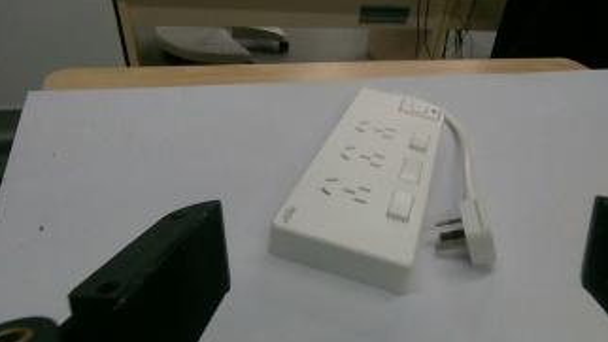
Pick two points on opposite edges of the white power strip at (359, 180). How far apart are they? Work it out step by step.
True size ≈ 8.3 cm
Endpoints: (311, 165), (426, 201)
Size in pixels = √((426 - 311)² + (201 - 165)²) = 121 px
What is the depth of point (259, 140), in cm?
34.7
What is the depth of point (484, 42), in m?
1.964
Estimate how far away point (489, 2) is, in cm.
176.1
